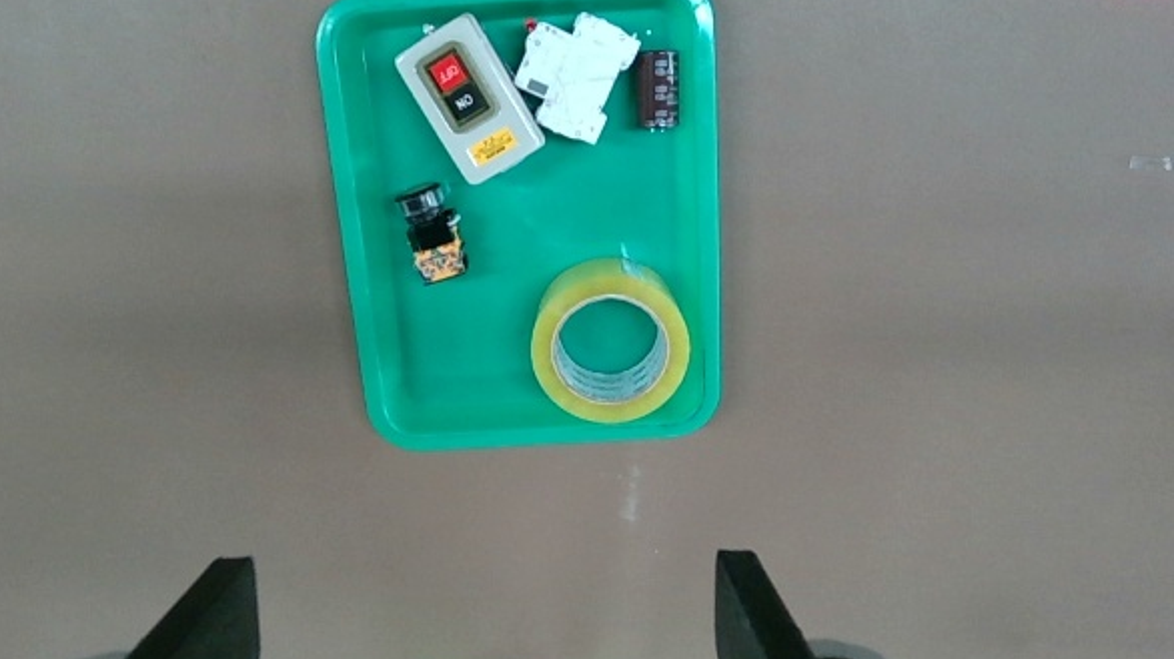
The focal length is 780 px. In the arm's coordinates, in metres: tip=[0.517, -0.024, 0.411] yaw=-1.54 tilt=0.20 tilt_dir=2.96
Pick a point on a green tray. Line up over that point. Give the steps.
Green tray: pixel (495, 365)
Where the gripper would land: (547, 198)
Offset right in the image ≈ -0.042 m
Offset up in the image ≈ -0.130 m
Image right, in the arm's axes = (cos(yaw), sin(yaw)) = (cos(-1.54), sin(-1.54)) = (0.031, -1.000)
Image up, in the arm's axes = (-sin(yaw), cos(yaw)) = (1.000, 0.031)
Move = offset right × image right + offset up × image up = -0.042 × (0.031, -1.000) + (-0.130) × (1.000, 0.031) = (-0.131, 0.038) m
Target = tip + move = (0.517, -0.024) + (-0.131, 0.038) = (0.386, 0.014) m
Distance to move = √((-0.131)² + 0.038²) = 0.136 m
Lined up to begin with (within 0.02 m)? 0.136 ≥ 0.02, so no
